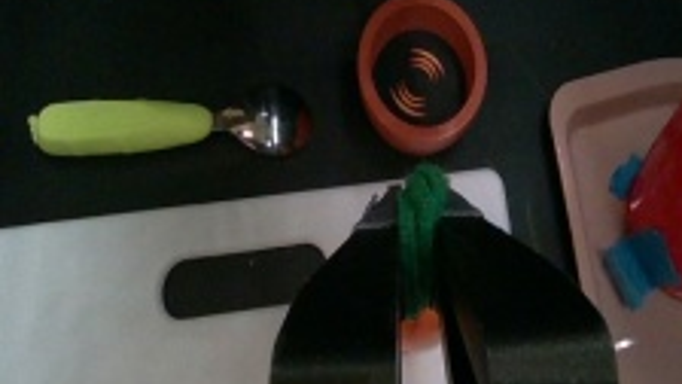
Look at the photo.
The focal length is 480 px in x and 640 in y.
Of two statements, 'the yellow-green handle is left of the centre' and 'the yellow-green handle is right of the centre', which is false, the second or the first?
The second.

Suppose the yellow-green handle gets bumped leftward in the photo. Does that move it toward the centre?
No.

